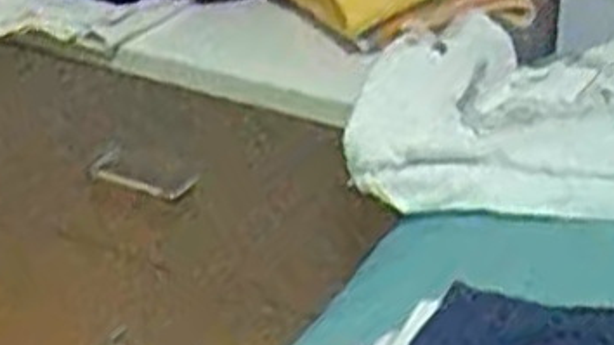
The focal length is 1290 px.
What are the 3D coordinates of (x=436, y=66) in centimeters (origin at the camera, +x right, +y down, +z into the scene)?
(10.8, -8.8, 107.3)

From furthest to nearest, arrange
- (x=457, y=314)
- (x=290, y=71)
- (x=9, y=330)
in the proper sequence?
(x=9, y=330) → (x=290, y=71) → (x=457, y=314)

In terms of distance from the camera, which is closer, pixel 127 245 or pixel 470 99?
pixel 470 99

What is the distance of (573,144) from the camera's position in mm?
1025

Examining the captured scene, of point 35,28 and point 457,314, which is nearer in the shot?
point 457,314

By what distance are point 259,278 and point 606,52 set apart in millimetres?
375

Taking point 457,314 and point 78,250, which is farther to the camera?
point 78,250

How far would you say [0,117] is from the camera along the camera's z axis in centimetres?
142.9

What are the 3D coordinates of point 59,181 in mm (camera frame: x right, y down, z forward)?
(-265, 9, 1380)

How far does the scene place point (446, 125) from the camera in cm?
103.0

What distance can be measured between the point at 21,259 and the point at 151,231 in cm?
22.3

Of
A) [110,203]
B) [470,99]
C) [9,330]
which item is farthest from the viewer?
[9,330]

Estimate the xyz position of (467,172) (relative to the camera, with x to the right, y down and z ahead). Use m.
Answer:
(0.114, 0.000, 0.917)

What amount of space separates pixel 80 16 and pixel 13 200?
1.093 ft

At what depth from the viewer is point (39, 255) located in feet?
4.624

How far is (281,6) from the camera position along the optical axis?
47.99 inches

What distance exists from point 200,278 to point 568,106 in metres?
0.390

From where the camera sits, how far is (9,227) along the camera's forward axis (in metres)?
1.436

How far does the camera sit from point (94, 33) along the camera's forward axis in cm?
113.4

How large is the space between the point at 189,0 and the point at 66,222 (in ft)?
0.919

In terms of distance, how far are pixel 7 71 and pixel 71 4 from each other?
25.6 centimetres

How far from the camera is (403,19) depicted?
1.101 metres

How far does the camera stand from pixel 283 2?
3.984ft
